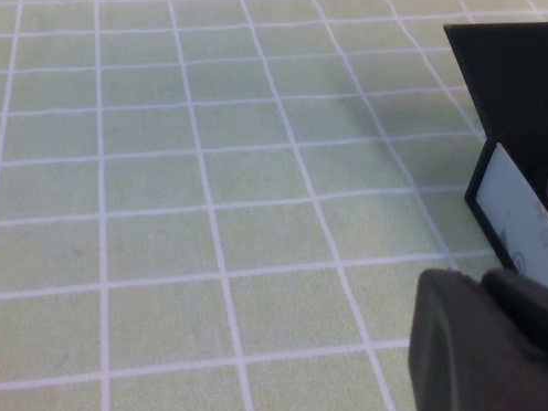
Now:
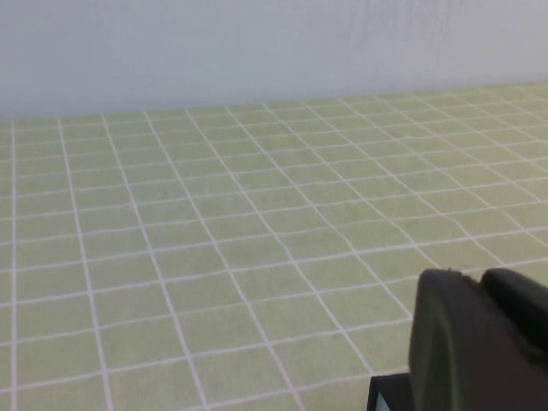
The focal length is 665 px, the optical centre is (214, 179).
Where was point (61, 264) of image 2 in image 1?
out of view
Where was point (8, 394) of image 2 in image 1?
[93, 114]
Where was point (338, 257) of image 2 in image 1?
[448, 17]
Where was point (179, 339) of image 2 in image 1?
[268, 81]
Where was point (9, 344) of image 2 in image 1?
[93, 69]
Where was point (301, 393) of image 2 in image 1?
[395, 144]
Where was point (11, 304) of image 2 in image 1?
[94, 32]
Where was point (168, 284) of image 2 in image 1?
[258, 29]
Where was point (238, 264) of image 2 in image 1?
[335, 16]
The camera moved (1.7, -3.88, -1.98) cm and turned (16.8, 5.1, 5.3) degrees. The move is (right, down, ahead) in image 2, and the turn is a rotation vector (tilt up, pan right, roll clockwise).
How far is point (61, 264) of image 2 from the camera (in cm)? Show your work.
Same point in image 1: out of view, so can't triangulate
Estimated depth ≈ 45.4 cm
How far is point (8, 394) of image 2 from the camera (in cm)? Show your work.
Same point in image 1: (93, 114)
Lens distortion: small
With the camera's turn undone = (93, 114) rotated by (-16.8, -5.1, -5.3) degrees = (31, 326)
Disparity in y = 326 − 394 = -68 px
Pixels from centre = 326 − 179 = 147 px
Depth = (focal length × move down − pixels from centre × move ahead) ÷ disparity = (665 × (-3.88) − 147 × (-1.98)) ÷ (-68) = (-2580.2 − (-291.06)) ÷ (-68) = -2289.14 ÷ (-68) = 33.7 cm
